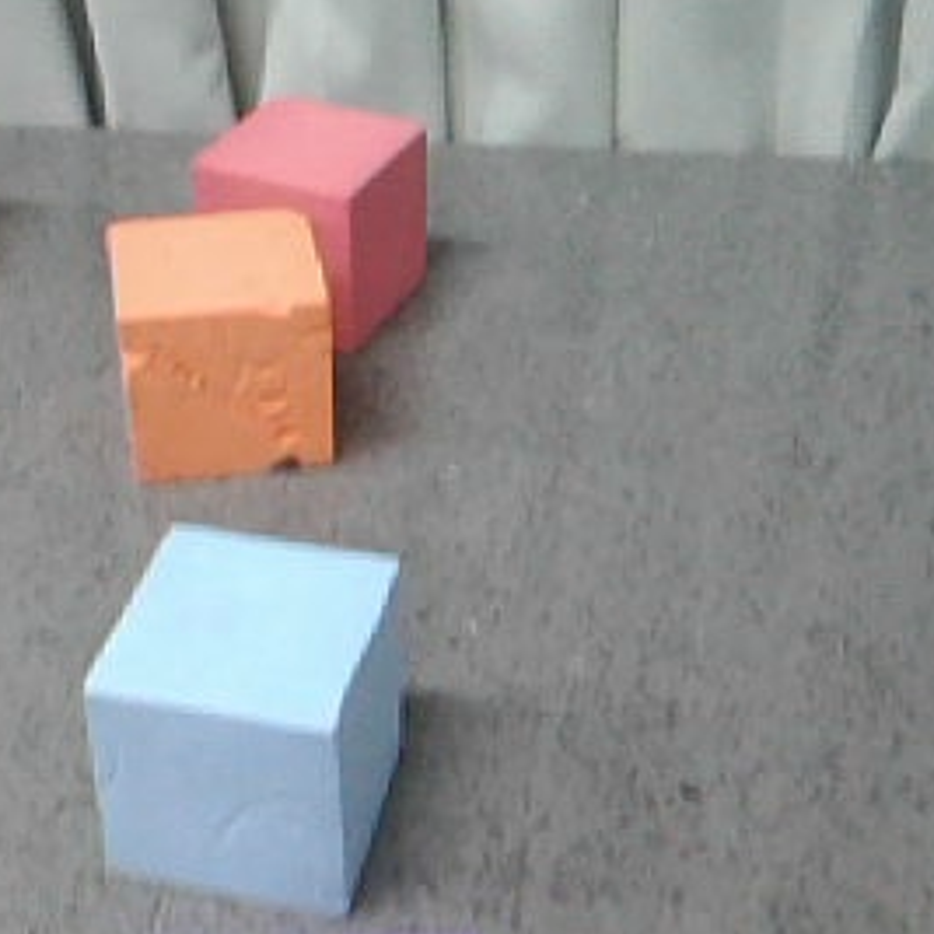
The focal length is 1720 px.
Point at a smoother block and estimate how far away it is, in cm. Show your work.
Position in the image: (246, 683)
Edges: (209, 891), (275, 540)
Size in the image = sqrt((275 - 209)^2 + (891 - 540)^2) = 357 px
Actual size ≈ 8.4 cm
Distance from the camera = focal length * actual size / size in the image = 1720 * 8.4 / 357 = 40.5 cm
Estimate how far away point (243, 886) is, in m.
0.41
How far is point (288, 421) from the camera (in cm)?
53.1
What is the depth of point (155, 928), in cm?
40.1
